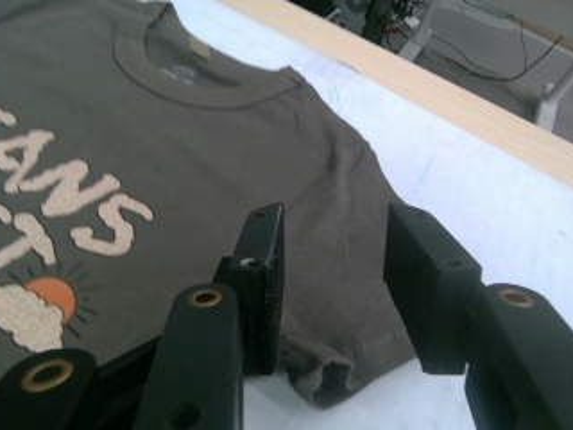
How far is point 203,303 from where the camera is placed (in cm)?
7.0

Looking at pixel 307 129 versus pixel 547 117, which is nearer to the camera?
pixel 307 129

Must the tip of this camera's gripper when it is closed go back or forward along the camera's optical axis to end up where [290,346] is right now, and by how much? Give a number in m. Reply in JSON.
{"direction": "forward", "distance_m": 0.039}

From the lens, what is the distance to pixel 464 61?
5.496ft

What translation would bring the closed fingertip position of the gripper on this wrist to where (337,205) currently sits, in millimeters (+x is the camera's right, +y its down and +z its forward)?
(16, -12, 109)

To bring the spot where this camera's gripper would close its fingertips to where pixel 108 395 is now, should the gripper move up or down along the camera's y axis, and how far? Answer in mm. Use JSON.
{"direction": "down", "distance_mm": 22}

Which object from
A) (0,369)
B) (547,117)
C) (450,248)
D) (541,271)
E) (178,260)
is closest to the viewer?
(450,248)

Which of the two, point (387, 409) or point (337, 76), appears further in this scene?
point (337, 76)

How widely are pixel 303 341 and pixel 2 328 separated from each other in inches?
4.70

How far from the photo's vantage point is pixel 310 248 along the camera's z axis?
0.202 m

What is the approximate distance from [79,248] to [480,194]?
0.759 ft

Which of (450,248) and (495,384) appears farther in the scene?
(450,248)

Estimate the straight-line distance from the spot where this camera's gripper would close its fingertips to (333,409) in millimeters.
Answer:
87

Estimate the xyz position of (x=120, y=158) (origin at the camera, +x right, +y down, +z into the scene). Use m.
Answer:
(-0.091, -0.031, 0.217)

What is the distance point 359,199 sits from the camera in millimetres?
226

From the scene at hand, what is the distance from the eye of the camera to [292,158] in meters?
0.237

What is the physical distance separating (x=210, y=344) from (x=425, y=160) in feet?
0.756

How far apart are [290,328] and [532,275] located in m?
0.146

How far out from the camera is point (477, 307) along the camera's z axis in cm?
6.9

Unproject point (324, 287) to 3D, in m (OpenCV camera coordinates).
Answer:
(0.019, 0.035, 0.188)

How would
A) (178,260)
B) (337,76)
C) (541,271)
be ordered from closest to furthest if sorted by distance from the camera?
(178,260), (541,271), (337,76)

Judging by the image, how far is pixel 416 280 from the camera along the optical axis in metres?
0.084

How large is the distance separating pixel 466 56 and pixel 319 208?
182.7 centimetres

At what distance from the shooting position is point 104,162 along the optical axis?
0.703 ft

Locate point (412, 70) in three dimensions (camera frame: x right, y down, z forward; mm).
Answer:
(117, -133, 354)

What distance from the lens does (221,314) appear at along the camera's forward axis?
6.6 centimetres

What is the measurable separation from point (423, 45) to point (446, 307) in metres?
1.769
